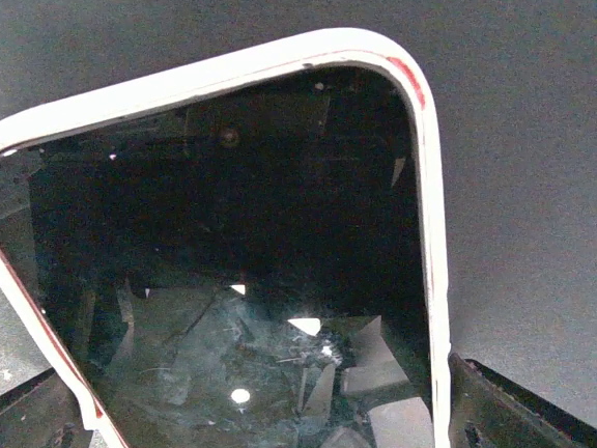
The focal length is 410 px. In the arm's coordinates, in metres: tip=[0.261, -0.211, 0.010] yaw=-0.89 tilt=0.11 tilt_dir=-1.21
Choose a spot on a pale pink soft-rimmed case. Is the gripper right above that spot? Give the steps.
Pale pink soft-rimmed case: at (338, 46)
Spot straight below the gripper: (268, 379)
Gap right in the image ≈ 0.010 m
Gap up in the image ≈ 0.071 m
Image right, in the arm's axes = (cos(yaw), sin(yaw)) = (cos(-0.89), sin(-0.89)) = (0.629, -0.777)
Image up, in the arm's axes = (-sin(yaw), cos(yaw)) = (0.777, 0.629)
Move = gap right * image right + gap up * image up = 0.010 * (0.629, -0.777) + 0.071 * (0.777, 0.629) = (0.061, 0.037) m
Goal = tip + move = (0.261, -0.211) + (0.061, 0.037) = (0.322, -0.174) m
Distance to move = sqrt(0.061^2 + 0.037^2) = 0.071 m
Lined up (within 0.02 m)? 0.071 >= 0.02, so no
